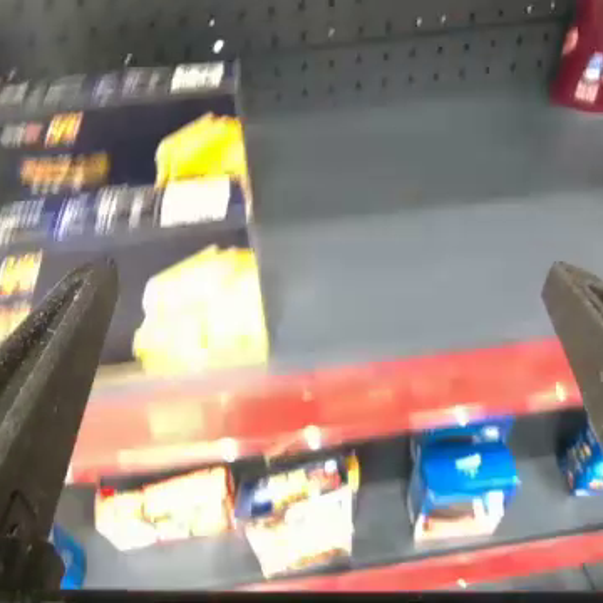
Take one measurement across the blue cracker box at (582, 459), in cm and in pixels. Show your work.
Physical span ≈ 7.0 cm
Endpoints: (573, 439), (596, 491)
Apparent span = √((596 - 573)² + (491 - 439)²) = 57 px
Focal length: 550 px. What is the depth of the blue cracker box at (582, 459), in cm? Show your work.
Distance = focal length × physical span / apparent span = 550 × 7.0 / 57 = 67.5 cm
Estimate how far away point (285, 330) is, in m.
0.336
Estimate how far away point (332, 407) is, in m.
0.318
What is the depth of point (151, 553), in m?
0.644
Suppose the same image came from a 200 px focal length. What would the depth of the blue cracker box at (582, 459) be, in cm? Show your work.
Distance = focal length × physical span / apparent span = 200 × 7.0 / 57 = 24.6 cm
